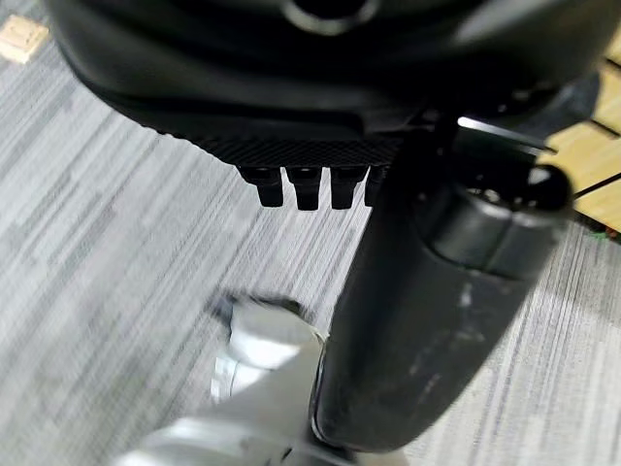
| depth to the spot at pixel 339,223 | 69 cm |
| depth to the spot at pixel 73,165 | 66 cm |
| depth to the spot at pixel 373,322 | 6 cm |
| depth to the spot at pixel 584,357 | 67 cm |
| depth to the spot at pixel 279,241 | 66 cm |
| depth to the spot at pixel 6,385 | 55 cm |
